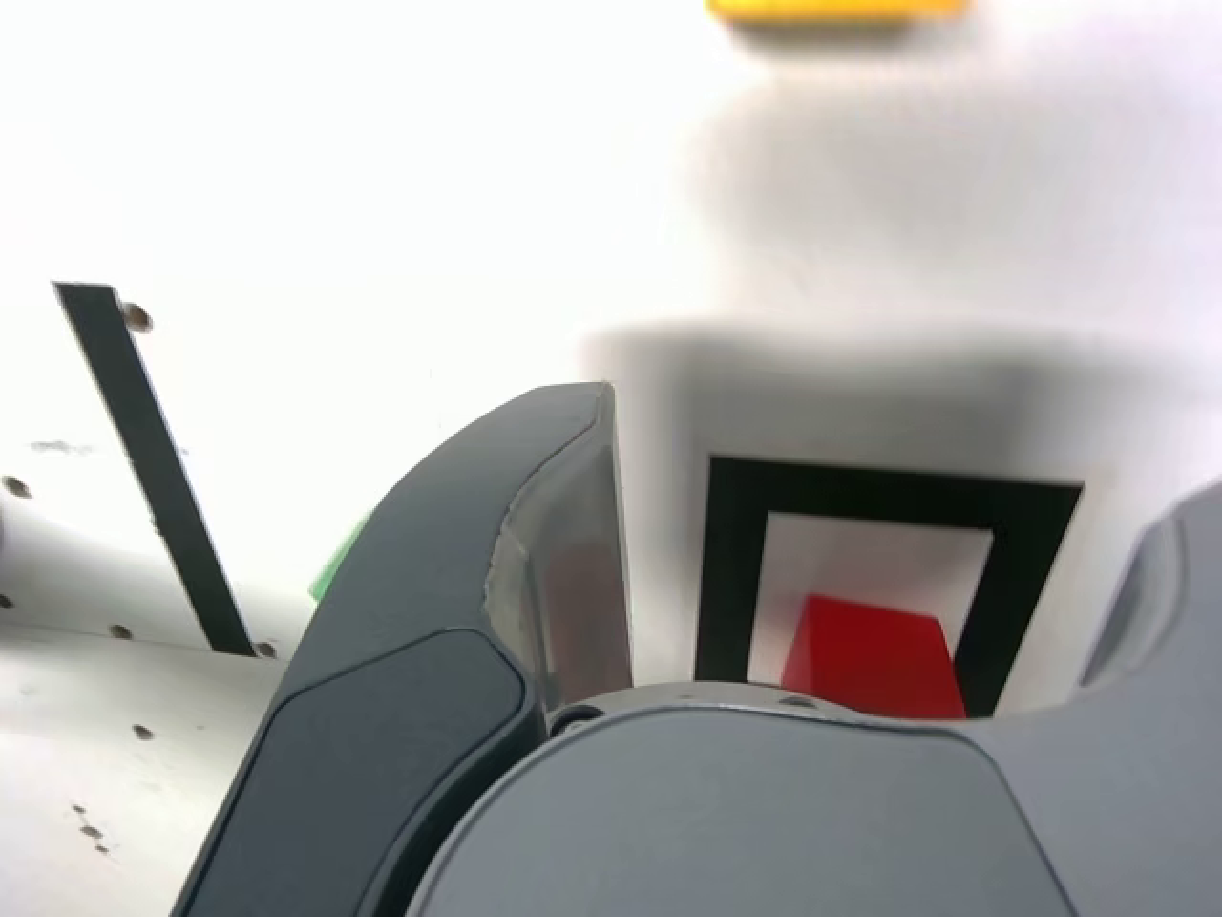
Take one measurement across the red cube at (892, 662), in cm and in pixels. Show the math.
Real size ≈ 4.4 cm
Edge pixels: (793, 644), (952, 673)
Size in the image = √((952 − 793)² + (673 − 644)²) = 162 px
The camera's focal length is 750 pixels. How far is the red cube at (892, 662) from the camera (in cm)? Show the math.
Depth = focal length × real size ÷ size in the image = 750 × 4.4 ÷ 162 = 20.4 cm
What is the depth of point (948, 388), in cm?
18.6
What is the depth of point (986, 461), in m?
0.194
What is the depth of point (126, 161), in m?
0.191
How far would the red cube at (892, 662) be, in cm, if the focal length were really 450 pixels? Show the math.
Depth = focal length × real size ÷ size in the image = 450 × 4.4 ÷ 162 = 12.2 cm
